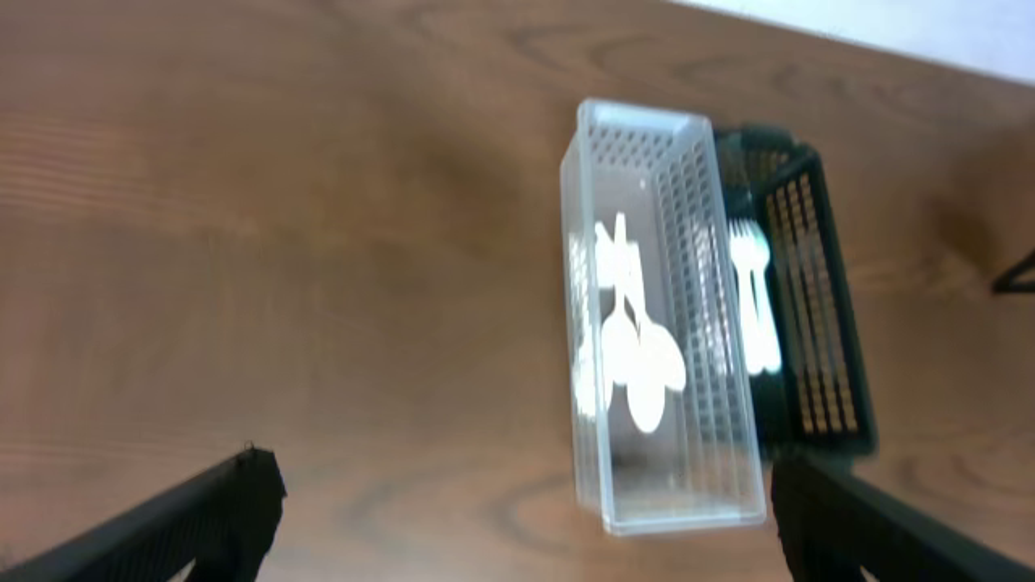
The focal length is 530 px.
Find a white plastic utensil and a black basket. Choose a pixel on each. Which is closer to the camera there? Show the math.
White plastic utensil: at (741, 243), depth ≈ 53.3 cm
Black basket: at (814, 414), depth ≈ 48.2 cm
Depths: 48.2 < 53.3
Closer: black basket
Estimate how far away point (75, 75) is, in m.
0.432
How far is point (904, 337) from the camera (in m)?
0.580
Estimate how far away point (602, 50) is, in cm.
58.5
